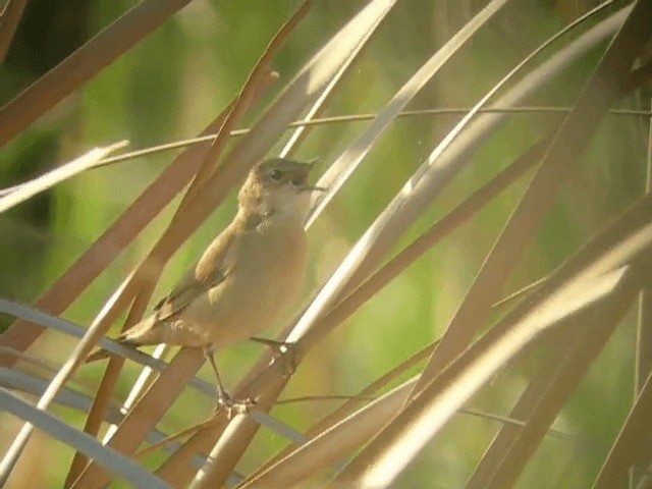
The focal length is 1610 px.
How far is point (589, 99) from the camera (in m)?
0.426
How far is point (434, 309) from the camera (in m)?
0.786
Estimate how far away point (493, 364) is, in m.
0.407
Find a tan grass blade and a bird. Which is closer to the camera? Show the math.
Tan grass blade: at (276, 373), depth ≈ 51.4 cm
Bird: at (238, 270), depth ≈ 61.8 cm
Comparison: 51.4 < 61.8
Answer: tan grass blade
